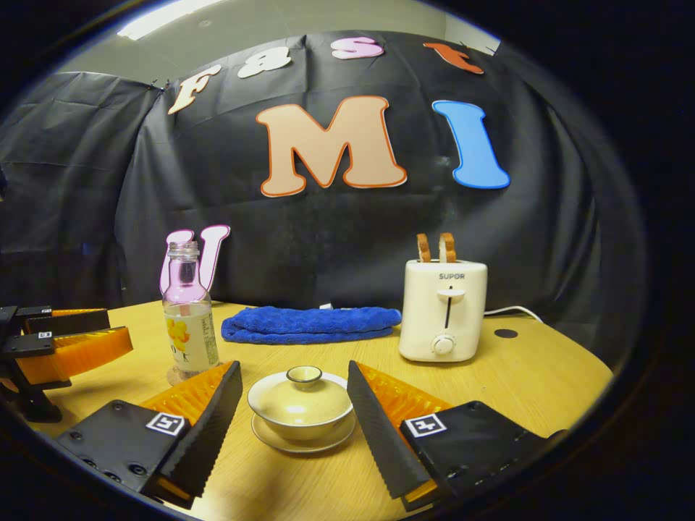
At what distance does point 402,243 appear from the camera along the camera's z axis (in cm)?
57.7

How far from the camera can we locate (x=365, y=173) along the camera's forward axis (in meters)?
0.554

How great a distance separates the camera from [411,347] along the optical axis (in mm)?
333

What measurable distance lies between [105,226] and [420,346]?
50.62 inches

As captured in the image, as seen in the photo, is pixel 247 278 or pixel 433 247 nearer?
pixel 433 247

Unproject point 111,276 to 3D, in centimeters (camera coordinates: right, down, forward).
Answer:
(-107.9, 7.5, 65.2)

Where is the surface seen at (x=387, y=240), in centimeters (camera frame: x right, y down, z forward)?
(10.3, -5.7, 58.3)

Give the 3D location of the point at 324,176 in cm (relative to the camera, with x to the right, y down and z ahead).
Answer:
(-5.2, -25.0, 57.0)

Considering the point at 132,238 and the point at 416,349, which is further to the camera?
the point at 132,238

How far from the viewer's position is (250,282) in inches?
26.03

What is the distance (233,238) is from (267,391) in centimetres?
60.5

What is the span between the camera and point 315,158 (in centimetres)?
56.2

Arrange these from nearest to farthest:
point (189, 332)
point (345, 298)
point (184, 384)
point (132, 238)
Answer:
point (184, 384) → point (189, 332) → point (345, 298) → point (132, 238)

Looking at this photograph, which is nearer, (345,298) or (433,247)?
(433,247)

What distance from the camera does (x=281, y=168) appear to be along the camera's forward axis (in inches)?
22.83

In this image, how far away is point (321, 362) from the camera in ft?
1.087

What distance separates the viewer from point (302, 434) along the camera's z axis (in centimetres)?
12.7

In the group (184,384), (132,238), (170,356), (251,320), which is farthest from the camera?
(132,238)

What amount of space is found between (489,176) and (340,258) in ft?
1.553

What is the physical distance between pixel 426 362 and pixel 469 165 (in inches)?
20.32

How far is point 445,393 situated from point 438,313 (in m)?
0.128

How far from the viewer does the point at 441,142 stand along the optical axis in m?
0.507

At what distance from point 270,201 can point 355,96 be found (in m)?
0.452
